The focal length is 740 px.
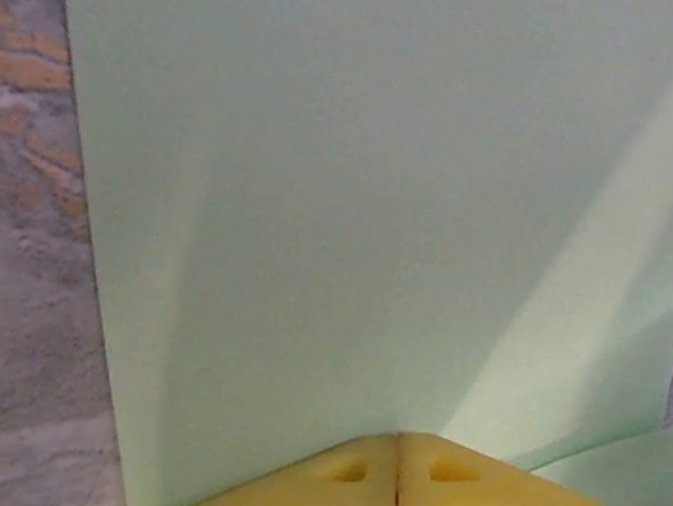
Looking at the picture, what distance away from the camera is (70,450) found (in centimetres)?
6.7

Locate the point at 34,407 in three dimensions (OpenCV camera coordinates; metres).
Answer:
(-0.025, 0.013, 0.064)

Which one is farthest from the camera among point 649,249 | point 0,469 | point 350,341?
point 649,249

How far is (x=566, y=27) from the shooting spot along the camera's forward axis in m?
0.096

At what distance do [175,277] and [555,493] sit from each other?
4.2cm

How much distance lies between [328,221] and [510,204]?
0.105 feet

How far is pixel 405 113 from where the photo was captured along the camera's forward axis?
0.265ft

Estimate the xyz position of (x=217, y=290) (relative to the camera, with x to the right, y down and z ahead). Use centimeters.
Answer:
(-1.1, 0.3, 7.2)

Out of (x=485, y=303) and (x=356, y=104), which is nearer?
(x=356, y=104)

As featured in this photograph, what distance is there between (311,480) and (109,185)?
0.123ft

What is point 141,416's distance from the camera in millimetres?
71

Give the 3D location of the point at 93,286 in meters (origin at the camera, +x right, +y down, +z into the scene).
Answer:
(-0.021, 0.003, 0.064)

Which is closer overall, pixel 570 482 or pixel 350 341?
pixel 350 341

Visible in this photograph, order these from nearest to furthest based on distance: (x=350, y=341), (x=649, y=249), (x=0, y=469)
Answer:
(x=0, y=469), (x=350, y=341), (x=649, y=249)

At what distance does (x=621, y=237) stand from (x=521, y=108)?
0.038 meters

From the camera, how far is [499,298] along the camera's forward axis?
0.103 metres

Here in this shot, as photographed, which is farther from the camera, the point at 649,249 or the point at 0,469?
the point at 649,249

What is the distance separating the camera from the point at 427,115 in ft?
0.273

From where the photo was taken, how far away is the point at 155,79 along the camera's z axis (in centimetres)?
6.2

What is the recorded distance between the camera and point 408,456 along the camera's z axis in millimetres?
84

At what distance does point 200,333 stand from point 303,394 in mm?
17

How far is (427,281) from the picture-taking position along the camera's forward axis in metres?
0.092

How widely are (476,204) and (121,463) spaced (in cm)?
5.1
